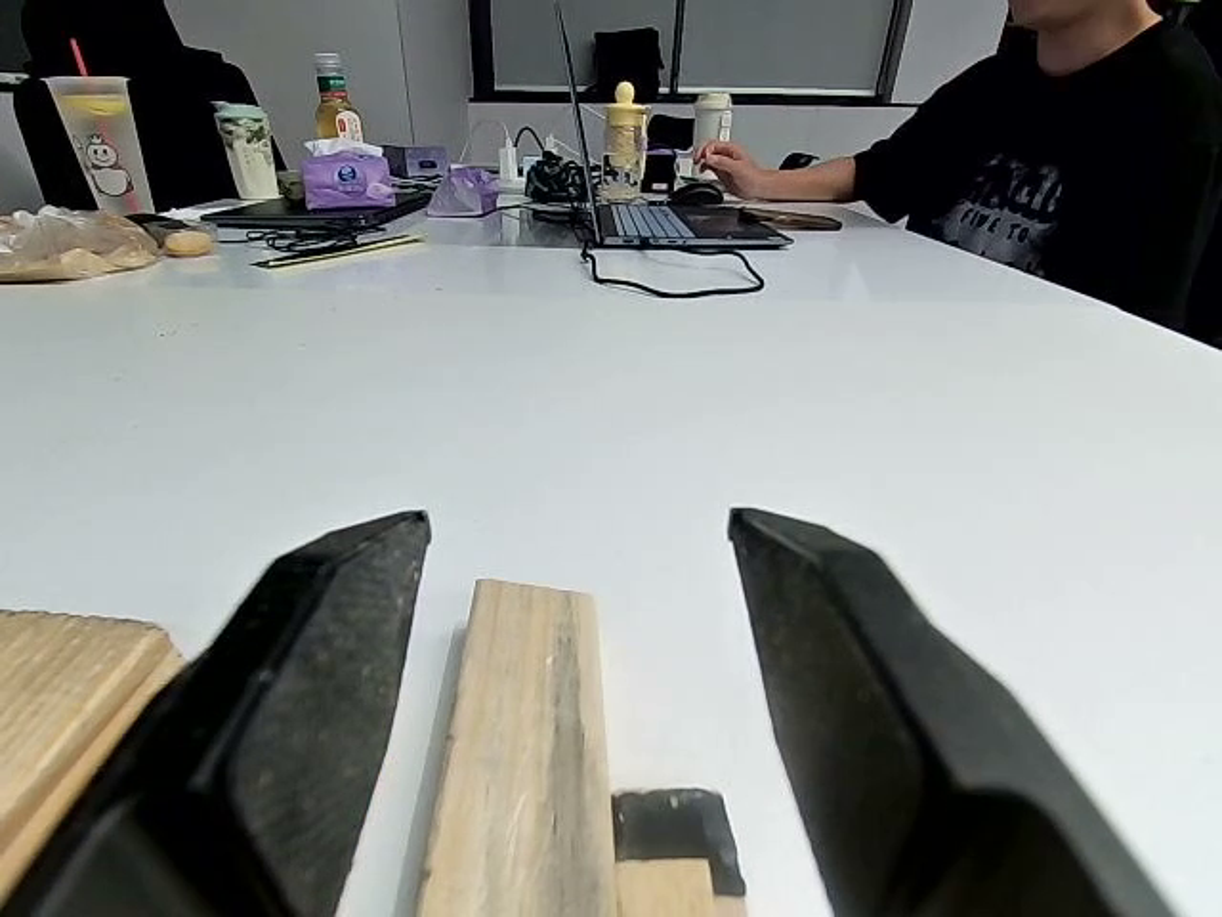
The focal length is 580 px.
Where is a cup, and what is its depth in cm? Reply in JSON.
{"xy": [96, 104], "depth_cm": 62.1}
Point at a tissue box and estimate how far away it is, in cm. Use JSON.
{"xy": [340, 180], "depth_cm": 74.3}
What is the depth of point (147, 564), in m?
0.18
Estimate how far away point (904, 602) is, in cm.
6.4
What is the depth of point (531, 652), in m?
0.14
